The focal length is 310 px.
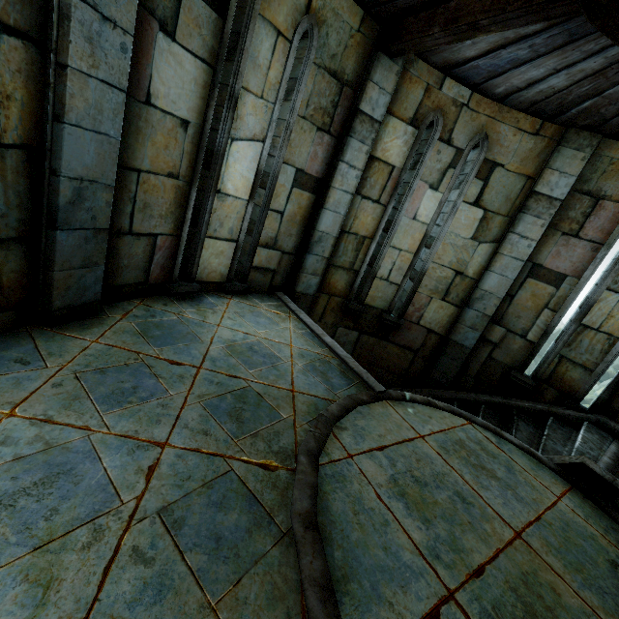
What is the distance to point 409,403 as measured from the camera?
372 centimetres

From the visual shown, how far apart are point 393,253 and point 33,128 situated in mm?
5169

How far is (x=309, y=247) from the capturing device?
5250 millimetres

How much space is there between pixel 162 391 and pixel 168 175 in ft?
7.51

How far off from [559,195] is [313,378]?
17.1ft

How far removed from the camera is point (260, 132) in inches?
157

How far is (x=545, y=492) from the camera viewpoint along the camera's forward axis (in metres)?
3.07

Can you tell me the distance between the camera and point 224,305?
442cm

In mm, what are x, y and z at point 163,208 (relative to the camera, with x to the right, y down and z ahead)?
(-1635, -1135, 3477)

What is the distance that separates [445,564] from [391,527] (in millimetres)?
379

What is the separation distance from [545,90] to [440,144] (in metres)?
1.45

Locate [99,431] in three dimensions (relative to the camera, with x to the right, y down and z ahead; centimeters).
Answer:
(-137, 80, 201)

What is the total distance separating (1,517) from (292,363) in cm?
253

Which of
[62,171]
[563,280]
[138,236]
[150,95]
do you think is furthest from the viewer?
[563,280]

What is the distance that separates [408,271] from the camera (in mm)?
6031

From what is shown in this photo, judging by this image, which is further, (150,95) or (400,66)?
(400,66)

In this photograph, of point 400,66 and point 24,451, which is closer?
point 24,451

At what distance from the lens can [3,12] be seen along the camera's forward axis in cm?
176

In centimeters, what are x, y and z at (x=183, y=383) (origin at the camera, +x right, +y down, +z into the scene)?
(-110, 64, 269)

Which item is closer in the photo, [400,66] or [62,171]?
[62,171]

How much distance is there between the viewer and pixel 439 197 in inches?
220

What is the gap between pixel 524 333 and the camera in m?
5.79

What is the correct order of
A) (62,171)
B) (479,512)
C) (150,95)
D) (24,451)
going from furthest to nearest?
1. (150,95)
2. (479,512)
3. (62,171)
4. (24,451)
